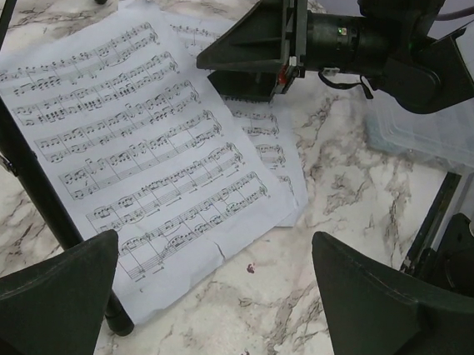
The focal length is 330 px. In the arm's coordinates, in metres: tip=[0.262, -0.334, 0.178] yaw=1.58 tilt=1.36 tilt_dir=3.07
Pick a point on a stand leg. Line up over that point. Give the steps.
Stand leg: pixel (18, 153)
Spot straight below the gripper: (158, 299)
Error right in the picture ≈ -0.095 m
Error up in the picture ≈ 0.041 m
Picture right, in the arm's axes = (cos(yaw), sin(yaw)) = (cos(1.58), sin(1.58)) = (-0.009, 1.000)
Picture up, in the arm's axes = (-sin(yaw), cos(yaw)) = (-1.000, -0.009)
Move = error right × picture right + error up × picture up = -0.095 × (-0.009, 1.000) + 0.041 × (-1.000, -0.009) = (-0.040, -0.095) m
Goal = tip + move = (0.262, -0.334) + (-0.040, -0.095) = (0.222, -0.429) m
Distance to move = √((-0.040)² + (-0.095)²) = 0.103 m
Lined up to begin with (within 0.02 m)? 0.103 ≥ 0.02, so no
